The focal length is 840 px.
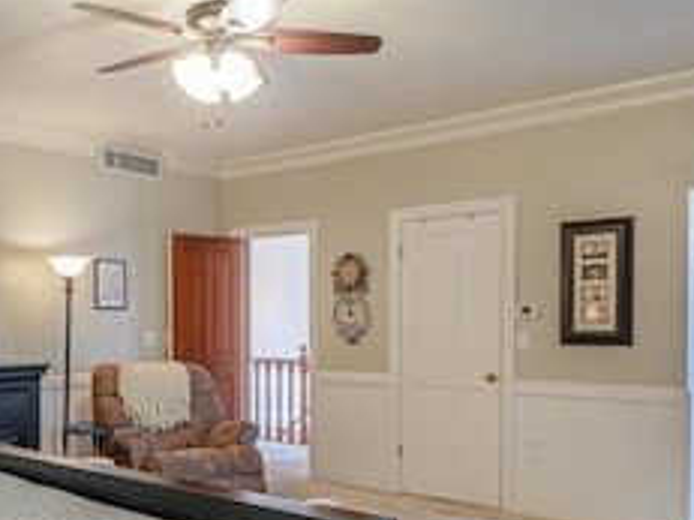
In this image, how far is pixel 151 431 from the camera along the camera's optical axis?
504 centimetres

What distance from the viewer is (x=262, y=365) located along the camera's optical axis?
8.87m

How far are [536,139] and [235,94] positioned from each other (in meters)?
2.83

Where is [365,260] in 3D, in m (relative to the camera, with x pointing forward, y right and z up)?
(6.38, 0.08, -0.02)

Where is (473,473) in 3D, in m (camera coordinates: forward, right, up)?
(5.82, 0.80, -1.45)

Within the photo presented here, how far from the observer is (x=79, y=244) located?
19.1 ft

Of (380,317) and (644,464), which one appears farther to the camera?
(380,317)

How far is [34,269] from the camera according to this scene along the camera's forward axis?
5509mm

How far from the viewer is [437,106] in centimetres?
562

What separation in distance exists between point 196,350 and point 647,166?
3.31 meters

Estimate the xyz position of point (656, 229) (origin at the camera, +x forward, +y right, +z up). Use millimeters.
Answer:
(5301, 1697, 139)

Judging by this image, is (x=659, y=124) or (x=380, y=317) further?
(x=380, y=317)

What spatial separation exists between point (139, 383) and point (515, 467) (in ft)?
8.13

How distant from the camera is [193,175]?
6.80 m

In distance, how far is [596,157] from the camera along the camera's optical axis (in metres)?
5.52

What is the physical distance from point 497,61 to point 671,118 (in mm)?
1213

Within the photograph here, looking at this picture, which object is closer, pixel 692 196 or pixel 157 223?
pixel 692 196

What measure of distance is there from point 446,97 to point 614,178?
109cm

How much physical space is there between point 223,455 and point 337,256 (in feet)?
6.85

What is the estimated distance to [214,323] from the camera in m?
6.65

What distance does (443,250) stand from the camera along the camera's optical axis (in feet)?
19.8
